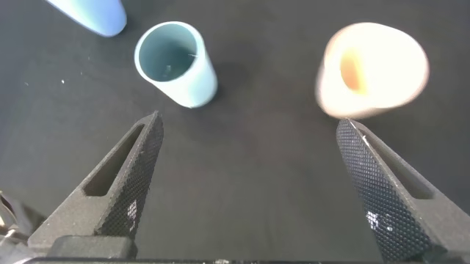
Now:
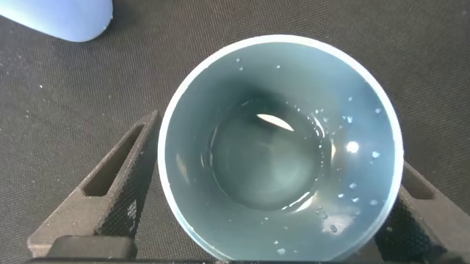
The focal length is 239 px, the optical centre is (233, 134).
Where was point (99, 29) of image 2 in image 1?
[119, 28]
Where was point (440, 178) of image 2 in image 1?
[283, 98]
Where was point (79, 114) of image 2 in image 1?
[108, 72]
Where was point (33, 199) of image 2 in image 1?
[84, 114]
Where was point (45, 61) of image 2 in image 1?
[92, 47]
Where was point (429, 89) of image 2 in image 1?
[280, 55]
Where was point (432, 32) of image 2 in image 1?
[283, 28]
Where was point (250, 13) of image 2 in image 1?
[195, 21]
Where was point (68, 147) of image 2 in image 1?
[102, 88]
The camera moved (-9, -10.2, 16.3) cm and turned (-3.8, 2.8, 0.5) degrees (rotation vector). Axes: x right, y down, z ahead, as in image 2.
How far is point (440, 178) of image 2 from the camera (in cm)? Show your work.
Same point in image 1: (283, 98)
Lens distortion: small
With the camera's turn undone = (283, 98) rotated by (3.8, -2.8, -0.5) degrees = (271, 82)
Disparity in x = 271 − 440 = -169 px
Pixels from centre = 271 − 233 = 38 px
Depth = (focal length × move right − pixels from centre × move ahead) / disparity = (239 × (-9) − 38 × 16.3) / (-169) = (-2151 − 619.4) / (-169) = -2770.4 / (-169) = 16.4 cm
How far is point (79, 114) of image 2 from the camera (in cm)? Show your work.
Same point in image 1: (108, 72)
Lens distortion: small
With the camera's turn undone = (108, 72) rotated by (3.8, -2.8, -0.5) degrees = (89, 54)
Disparity in y = 54 − 114 = -60 px
Pixels from centre = 54 − 134 = -80 px
Depth = (focal length × move down − pixels from centre × move ahead) / disparity = (239 × (-10.2) − (-80) × 16.3) / (-60) = (-2437.8 − (-1304)) / (-60) = -1133.8 / (-60) = 18.9 cm
